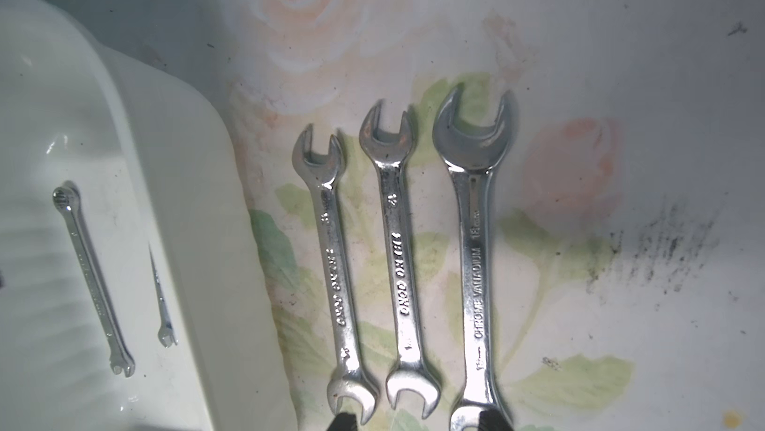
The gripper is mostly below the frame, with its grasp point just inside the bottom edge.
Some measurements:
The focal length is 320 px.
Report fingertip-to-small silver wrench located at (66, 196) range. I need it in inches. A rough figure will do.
~10 inches.

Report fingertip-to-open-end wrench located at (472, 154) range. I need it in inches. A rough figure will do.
~4 inches.

